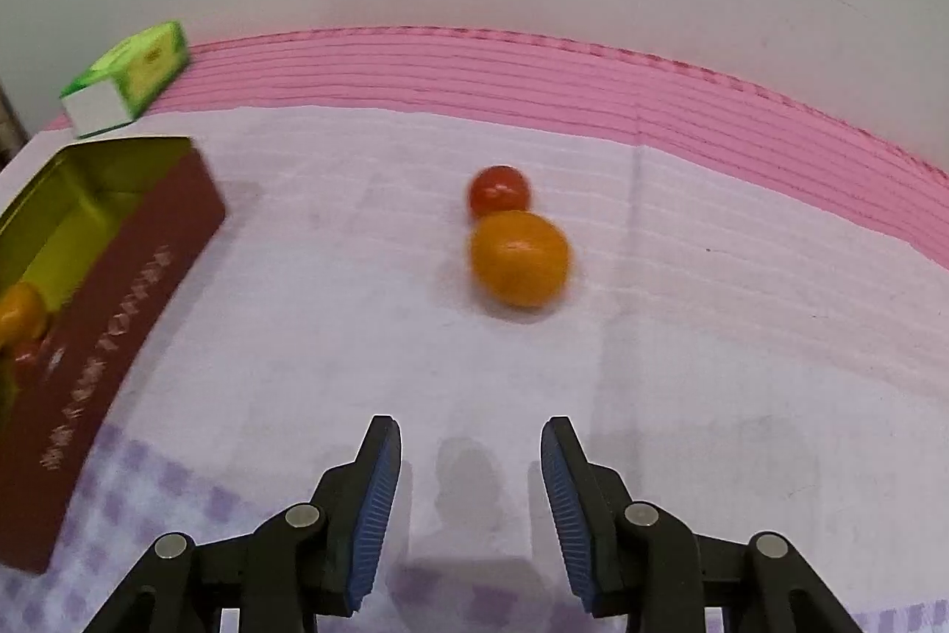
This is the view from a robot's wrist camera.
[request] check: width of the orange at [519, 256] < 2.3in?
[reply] yes
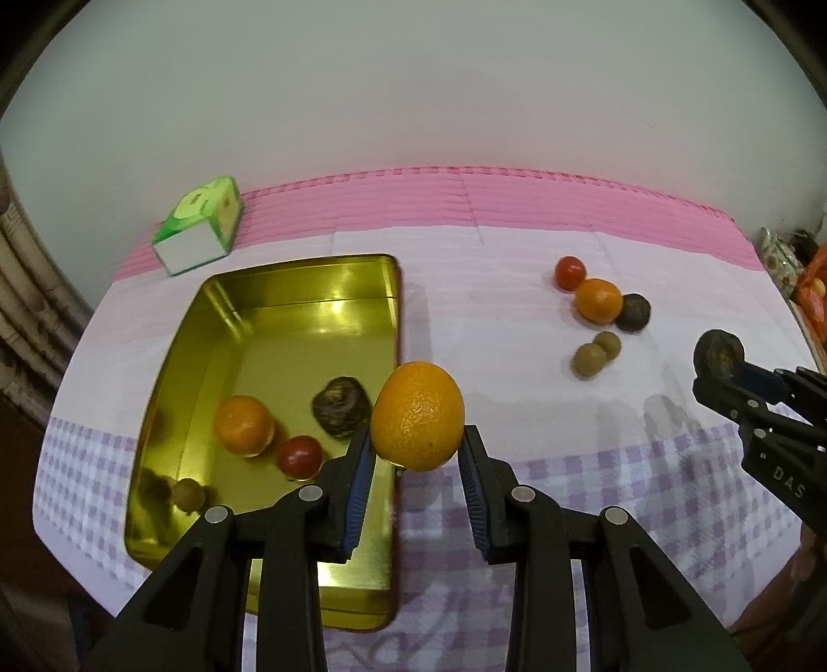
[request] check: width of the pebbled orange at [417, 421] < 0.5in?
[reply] no
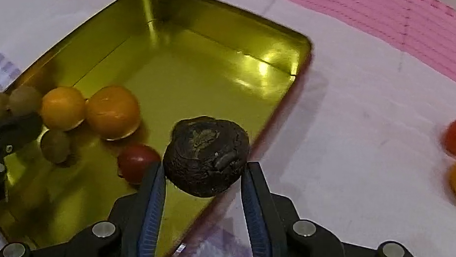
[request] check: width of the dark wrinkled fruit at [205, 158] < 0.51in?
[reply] no
